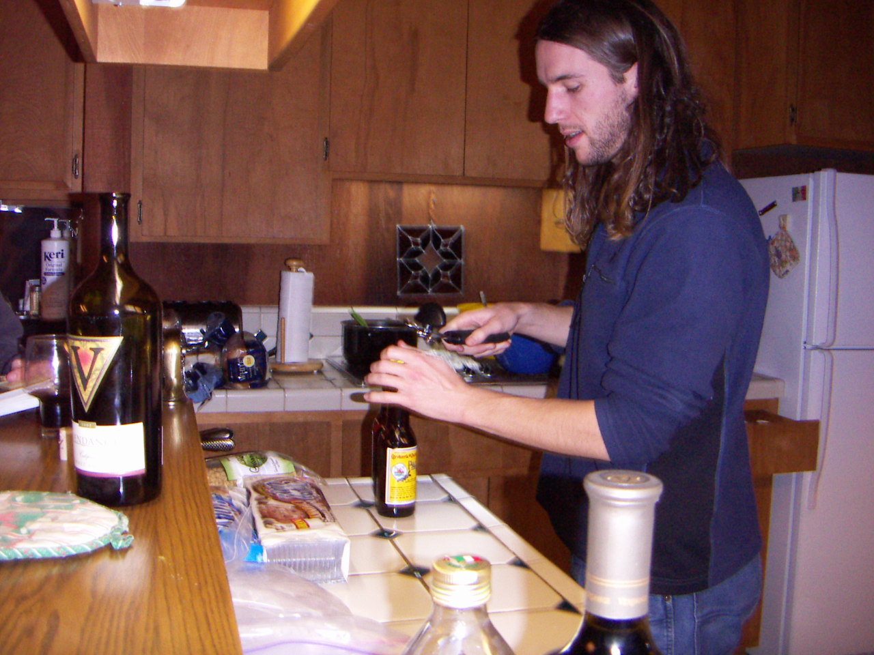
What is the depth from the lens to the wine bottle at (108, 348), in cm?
101.5
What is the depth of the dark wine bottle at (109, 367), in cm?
101.5
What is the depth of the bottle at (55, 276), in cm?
242.0
